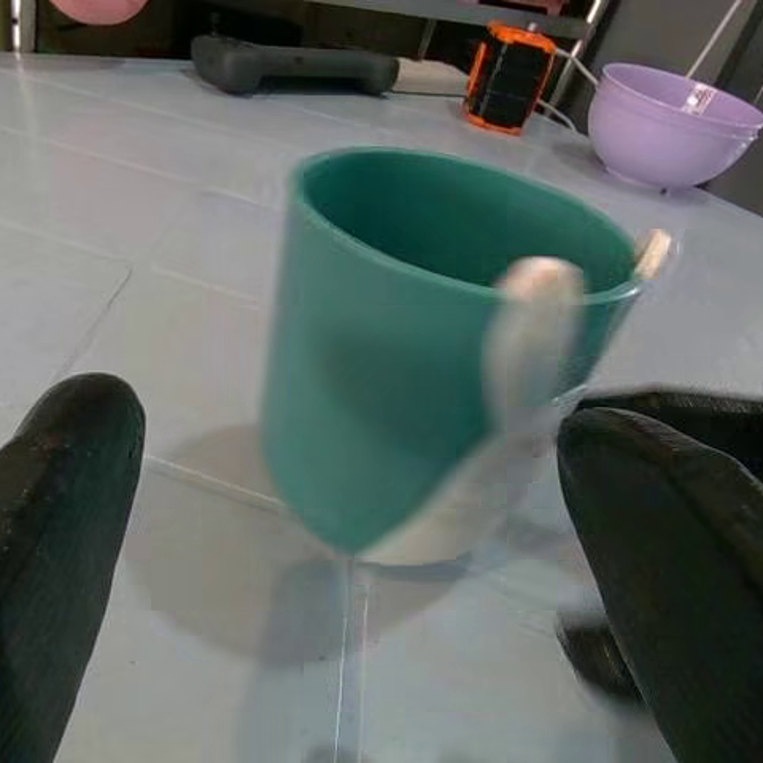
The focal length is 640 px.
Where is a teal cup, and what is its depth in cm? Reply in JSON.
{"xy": [372, 398], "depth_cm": 13.9}
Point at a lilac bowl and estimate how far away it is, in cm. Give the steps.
Location: (655, 142)
Endpoints: (590, 106), (740, 156)
Size in the image = √((740 - 590)² + (156 - 106)²) = 158 px
True size ≈ 13.3 cm
Depth = focal length · true size / size in the image = 640 · 13.3 / 158 = 53.9 cm
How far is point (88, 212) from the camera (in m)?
0.33
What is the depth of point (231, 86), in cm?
53.8
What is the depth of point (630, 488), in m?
0.08
